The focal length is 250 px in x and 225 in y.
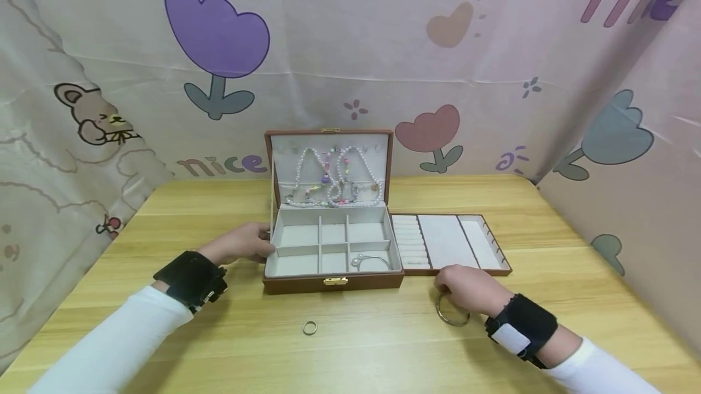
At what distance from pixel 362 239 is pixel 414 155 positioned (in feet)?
0.93

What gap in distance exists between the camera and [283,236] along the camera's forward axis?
52.8 cm

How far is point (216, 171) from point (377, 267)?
48.2cm

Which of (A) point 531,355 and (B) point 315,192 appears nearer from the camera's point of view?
(A) point 531,355

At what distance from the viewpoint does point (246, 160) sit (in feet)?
2.04

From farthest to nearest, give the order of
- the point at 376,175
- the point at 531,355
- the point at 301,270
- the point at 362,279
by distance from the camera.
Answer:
1. the point at 376,175
2. the point at 301,270
3. the point at 362,279
4. the point at 531,355

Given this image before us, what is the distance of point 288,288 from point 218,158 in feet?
1.28

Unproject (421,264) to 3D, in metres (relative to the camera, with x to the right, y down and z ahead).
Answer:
(0.119, 0.143, 0.474)

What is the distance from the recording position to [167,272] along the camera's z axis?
1.008ft

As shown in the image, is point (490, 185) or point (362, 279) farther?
point (490, 185)

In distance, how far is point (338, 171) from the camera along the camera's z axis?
50.6cm

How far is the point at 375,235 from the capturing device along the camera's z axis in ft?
1.77

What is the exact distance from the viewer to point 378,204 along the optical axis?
540mm

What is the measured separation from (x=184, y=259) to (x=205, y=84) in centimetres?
34.0

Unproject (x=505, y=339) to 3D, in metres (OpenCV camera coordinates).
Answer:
(0.180, 0.195, 0.308)

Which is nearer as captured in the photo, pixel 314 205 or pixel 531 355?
pixel 531 355

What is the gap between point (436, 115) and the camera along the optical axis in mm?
560

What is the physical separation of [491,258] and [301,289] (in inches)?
14.24

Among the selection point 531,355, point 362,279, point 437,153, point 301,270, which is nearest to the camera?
point 531,355

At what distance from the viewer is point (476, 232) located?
0.54 meters

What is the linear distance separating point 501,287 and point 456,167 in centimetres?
42.0

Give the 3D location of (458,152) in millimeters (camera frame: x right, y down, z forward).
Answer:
(261, -125, 656)

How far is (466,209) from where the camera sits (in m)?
0.60
